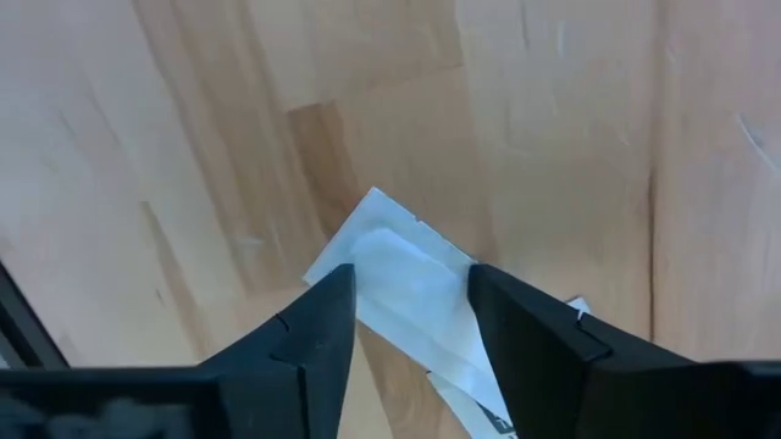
The gap between the jaw tips and the white packet at (403, 287) is about 0.9 inches.
